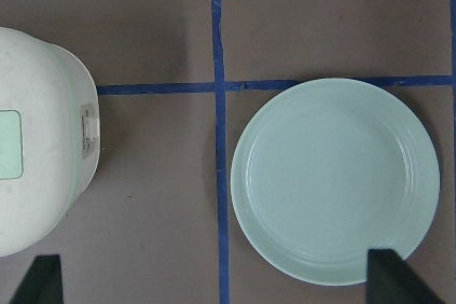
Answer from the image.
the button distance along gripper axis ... 0.169 metres.
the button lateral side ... Left.
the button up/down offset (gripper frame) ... Up: 0.004 metres.
